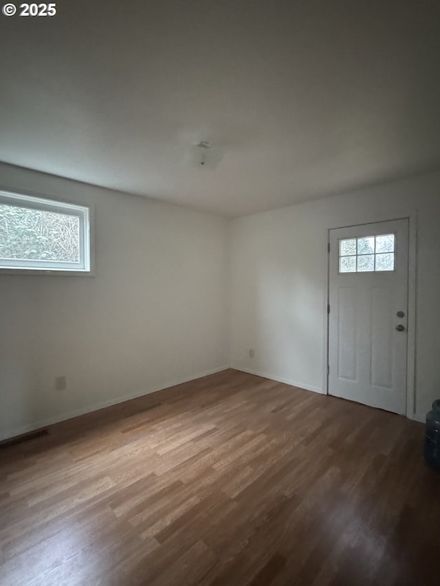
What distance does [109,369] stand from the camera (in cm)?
309

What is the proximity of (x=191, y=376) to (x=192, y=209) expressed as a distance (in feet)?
7.92

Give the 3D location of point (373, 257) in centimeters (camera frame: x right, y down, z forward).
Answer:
(170, -39, 298)

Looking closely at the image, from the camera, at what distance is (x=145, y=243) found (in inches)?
133

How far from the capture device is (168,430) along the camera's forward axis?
8.43 ft

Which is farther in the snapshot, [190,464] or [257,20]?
[190,464]

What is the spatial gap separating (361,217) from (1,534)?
3880 millimetres

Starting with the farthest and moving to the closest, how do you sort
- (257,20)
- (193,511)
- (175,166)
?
(175,166), (193,511), (257,20)

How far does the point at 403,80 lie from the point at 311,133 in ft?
1.92

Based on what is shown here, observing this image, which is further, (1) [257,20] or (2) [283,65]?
(2) [283,65]

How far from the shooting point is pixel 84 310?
2.90 metres

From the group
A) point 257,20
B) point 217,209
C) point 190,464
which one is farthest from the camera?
point 217,209

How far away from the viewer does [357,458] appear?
2.12 metres

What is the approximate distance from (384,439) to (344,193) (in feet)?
8.45

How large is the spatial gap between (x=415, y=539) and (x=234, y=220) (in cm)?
390

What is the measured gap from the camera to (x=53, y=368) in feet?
8.81

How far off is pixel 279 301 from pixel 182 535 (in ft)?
9.27

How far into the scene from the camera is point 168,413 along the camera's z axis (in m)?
2.91

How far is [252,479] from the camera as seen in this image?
1894mm

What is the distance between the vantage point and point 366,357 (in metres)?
3.04

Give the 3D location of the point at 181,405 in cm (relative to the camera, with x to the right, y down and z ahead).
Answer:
(-44, 129, 310)

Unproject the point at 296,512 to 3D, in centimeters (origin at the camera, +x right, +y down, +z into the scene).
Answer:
(46, 132, 162)

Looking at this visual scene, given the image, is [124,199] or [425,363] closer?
[425,363]
